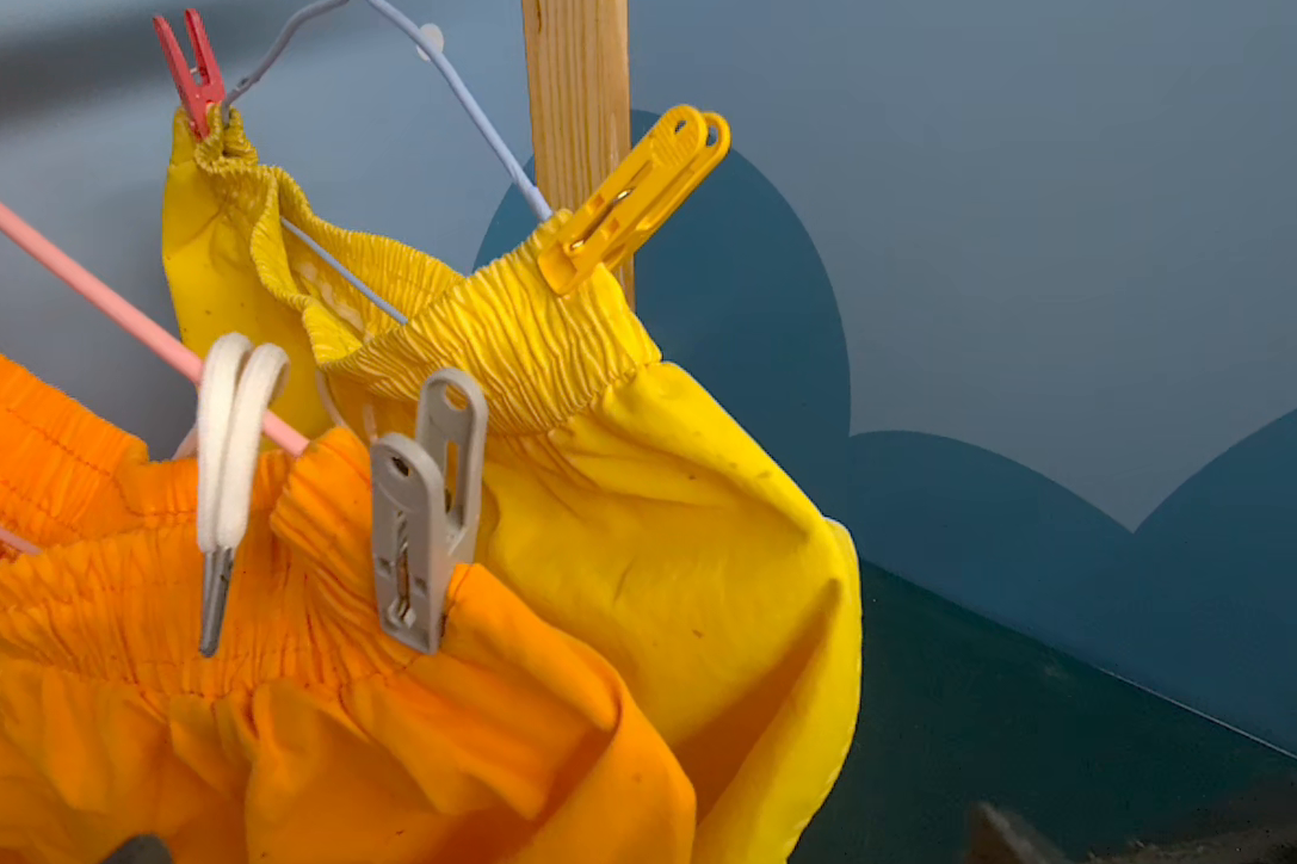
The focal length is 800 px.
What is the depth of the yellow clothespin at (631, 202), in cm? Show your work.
Physical span ≈ 6.1 cm
Edges: (553, 288), (714, 114)
Span in the image = √((714 − 553)² + (288 − 114)²) = 237 px
Distance = focal length × physical span ÷ span in the image = 800 × 6.1 ÷ 237 = 20.6 cm
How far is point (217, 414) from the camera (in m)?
0.15
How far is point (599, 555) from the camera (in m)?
0.25
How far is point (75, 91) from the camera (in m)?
0.43
